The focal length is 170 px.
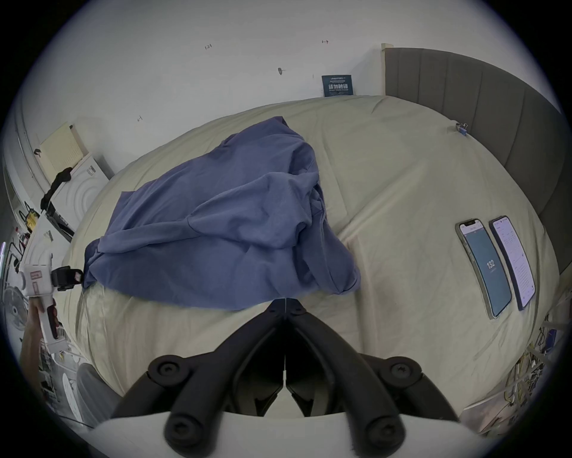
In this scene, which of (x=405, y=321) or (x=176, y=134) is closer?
(x=405, y=321)

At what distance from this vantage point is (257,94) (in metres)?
0.757

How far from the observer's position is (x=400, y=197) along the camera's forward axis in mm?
204

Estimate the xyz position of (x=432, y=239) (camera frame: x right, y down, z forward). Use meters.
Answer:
(0.183, 0.013, 0.159)

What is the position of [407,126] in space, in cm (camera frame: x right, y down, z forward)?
(31.7, -26.8, 31.4)

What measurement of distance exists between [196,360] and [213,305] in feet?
0.421

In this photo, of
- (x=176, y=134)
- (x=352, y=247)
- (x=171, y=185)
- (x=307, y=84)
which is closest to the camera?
(x=352, y=247)

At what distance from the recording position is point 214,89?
0.696 meters

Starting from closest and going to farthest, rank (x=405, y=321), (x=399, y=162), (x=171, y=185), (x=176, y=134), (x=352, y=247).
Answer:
(x=405, y=321)
(x=352, y=247)
(x=399, y=162)
(x=171, y=185)
(x=176, y=134)

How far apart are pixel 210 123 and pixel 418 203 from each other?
0.944m

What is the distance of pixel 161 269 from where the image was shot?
0.196m

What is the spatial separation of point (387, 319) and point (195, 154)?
1.928 feet

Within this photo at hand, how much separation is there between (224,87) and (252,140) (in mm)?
765

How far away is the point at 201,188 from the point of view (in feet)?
0.944

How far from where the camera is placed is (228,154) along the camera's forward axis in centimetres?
33.1

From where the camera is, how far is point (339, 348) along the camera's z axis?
0.186 feet

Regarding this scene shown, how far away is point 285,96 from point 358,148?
78.4cm

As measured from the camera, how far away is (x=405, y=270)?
150 mm

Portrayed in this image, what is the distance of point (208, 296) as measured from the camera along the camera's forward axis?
0.568 ft

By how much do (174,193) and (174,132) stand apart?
0.939 m

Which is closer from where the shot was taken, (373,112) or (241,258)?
(241,258)

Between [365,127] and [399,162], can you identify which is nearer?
[399,162]

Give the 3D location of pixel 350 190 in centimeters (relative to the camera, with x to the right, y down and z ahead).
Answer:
(9.3, -5.6, 23.0)
